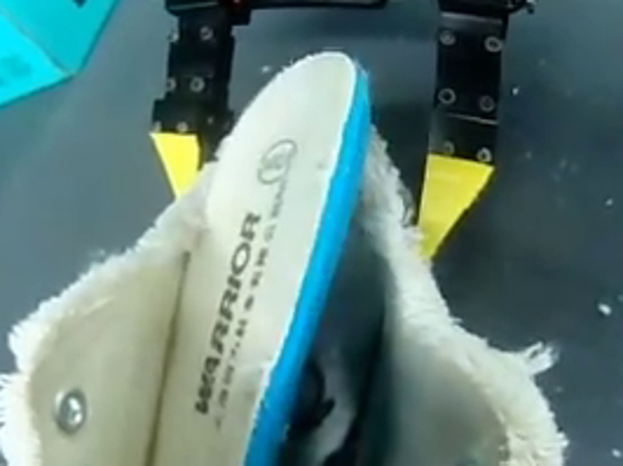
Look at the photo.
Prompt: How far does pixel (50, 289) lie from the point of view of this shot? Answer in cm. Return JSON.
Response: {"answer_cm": 22.4}

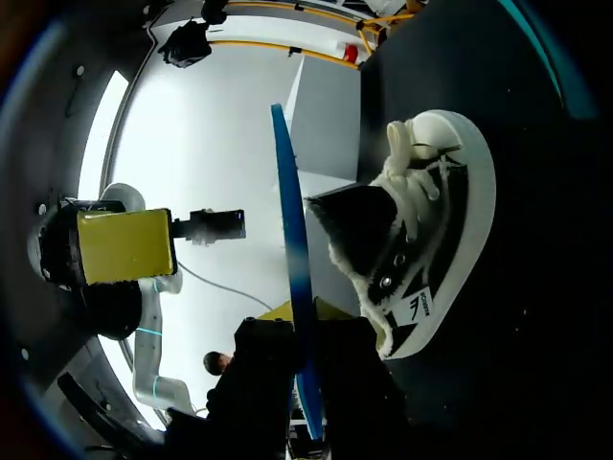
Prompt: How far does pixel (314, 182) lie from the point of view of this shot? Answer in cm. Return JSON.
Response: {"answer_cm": 43.9}

